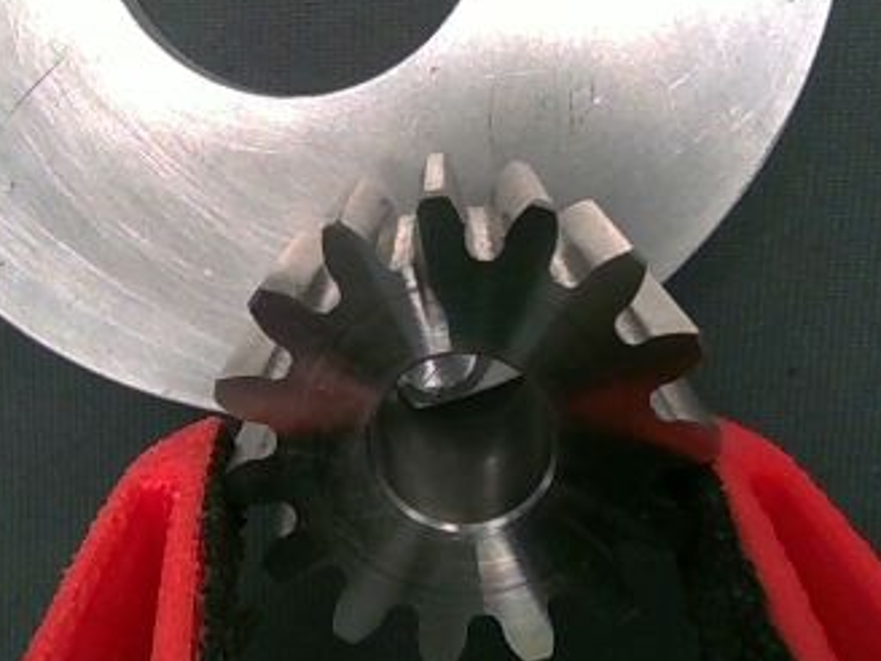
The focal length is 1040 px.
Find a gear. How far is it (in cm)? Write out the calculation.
Position in the image: (511, 479)
Opposite edges: (292, 245), (622, 575)
Span in pixels = sqrt((622 - 292)**2 + (575 - 245)**2) = 467 px
Actual span ~ 4.0 cm
Distance = focal length * actual span / span in pixels = 1040 * 4.0 / 467 = 8.9 cm
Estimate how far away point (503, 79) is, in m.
0.13
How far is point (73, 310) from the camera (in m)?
0.14
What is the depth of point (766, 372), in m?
0.14
